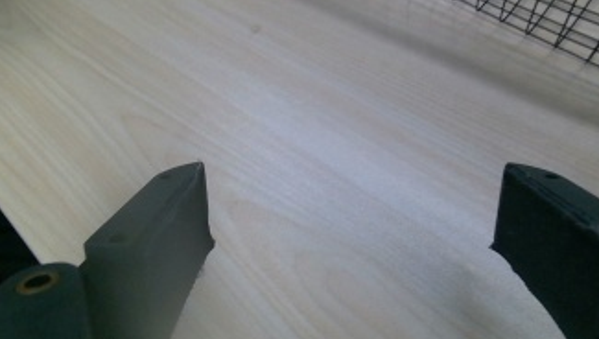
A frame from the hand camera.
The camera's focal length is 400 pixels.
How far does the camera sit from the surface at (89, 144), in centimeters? Measured from the camera, the surface at (89, 144) is 20.5 cm away.
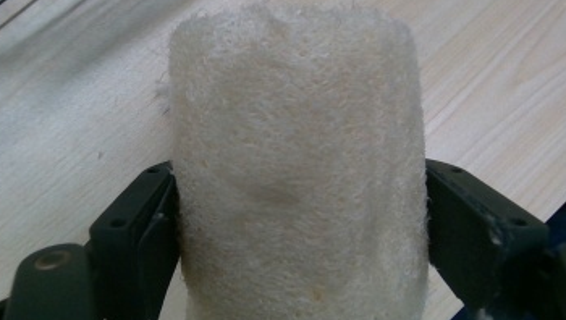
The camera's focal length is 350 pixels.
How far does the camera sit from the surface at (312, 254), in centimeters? Measured from the camera, the surface at (312, 254) is 7.1 cm away.
